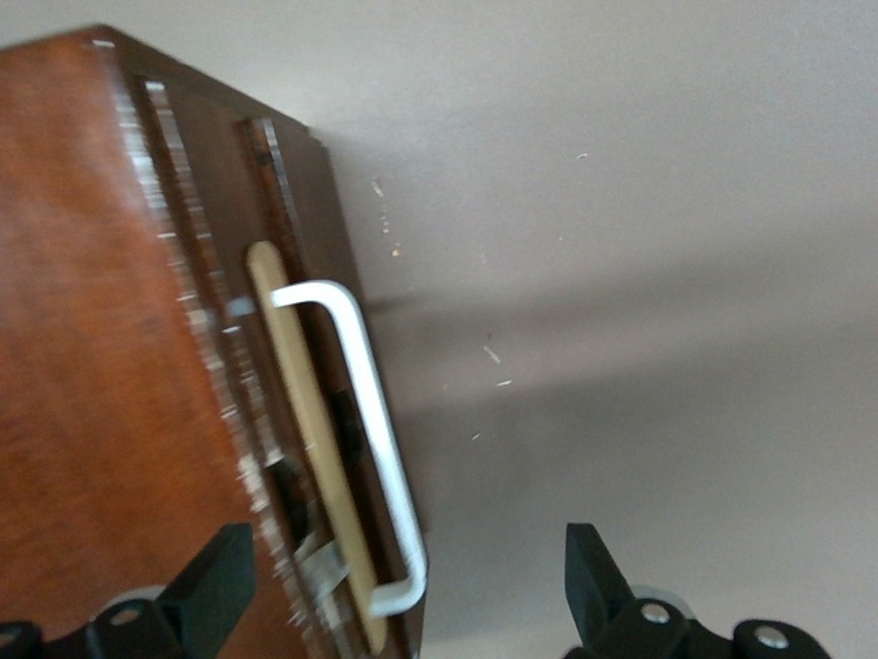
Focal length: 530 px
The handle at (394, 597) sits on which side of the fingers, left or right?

Left

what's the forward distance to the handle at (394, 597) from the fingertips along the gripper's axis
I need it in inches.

Approximately 3.2 in

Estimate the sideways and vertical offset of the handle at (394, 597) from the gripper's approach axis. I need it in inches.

0.5 in to the left, 2.7 in down

